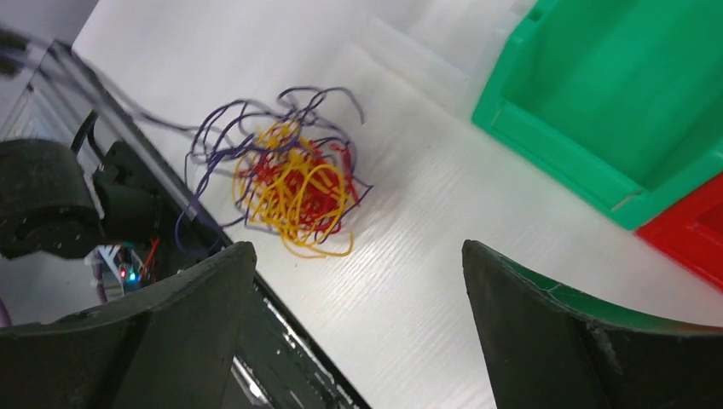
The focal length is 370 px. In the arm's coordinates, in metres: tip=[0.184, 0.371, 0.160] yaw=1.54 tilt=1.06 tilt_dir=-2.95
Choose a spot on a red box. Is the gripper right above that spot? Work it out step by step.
Red box: at (684, 232)
Spot straight below the gripper: (427, 251)
Offset right in the picture ≈ 0.145 m
Offset up in the picture ≈ 0.008 m
Picture right, in the arm's axes = (cos(yaw), sin(yaw)) = (cos(1.54), sin(1.54)) = (0.031, 1.000)
Picture up, in the arm's axes = (-sin(yaw), cos(yaw)) = (-1.000, 0.031)
Move = offset right · picture right + offset up · picture up = 0.145 · (0.031, 1.000) + 0.008 · (-1.000, 0.031) = (-0.004, 0.145) m
Goal = tip + move = (0.184, 0.371) + (-0.004, 0.145) = (0.180, 0.516) m
Length of the move = √((-0.004)² + 0.145²) = 0.145 m
Lined up (within 0.02 m)? 0.145 ≥ 0.02, so no
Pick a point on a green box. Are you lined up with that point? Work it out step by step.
Green box: at (601, 101)
Spot straight below the gripper: (427, 251)
Offset right in the picture ≈ 0.123 m
Offset up in the picture ≈ 0.101 m
Picture right, in the arm's axes = (cos(yaw), sin(yaw)) = (cos(1.54), sin(1.54)) = (0.031, 1.000)
Picture up, in the arm's axes = (-sin(yaw), cos(yaw)) = (-1.000, 0.031)
Move = offset right · picture right + offset up · picture up = 0.123 · (0.031, 1.000) + 0.101 · (-1.000, 0.031) = (-0.097, 0.126) m
Goal = tip + move = (0.184, 0.371) + (-0.097, 0.126) = (0.087, 0.497) m
Length of the move = √((-0.097)² + 0.126²) = 0.159 m
Lined up (within 0.02 m)? 0.159 ≥ 0.02, so no
